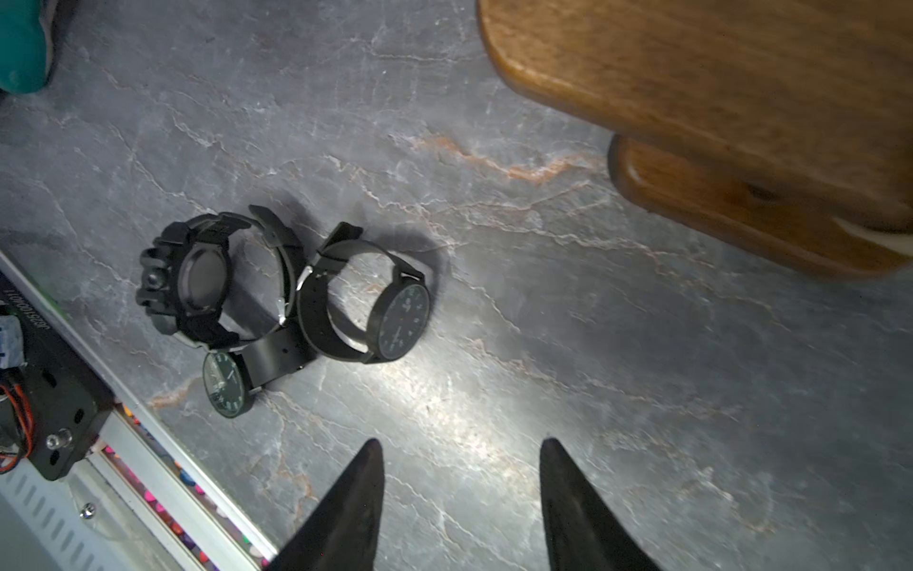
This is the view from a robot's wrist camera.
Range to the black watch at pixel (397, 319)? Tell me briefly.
About 16 cm from the camera.

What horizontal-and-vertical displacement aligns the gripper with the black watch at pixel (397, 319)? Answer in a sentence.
Go 3 cm to the left and 0 cm up.

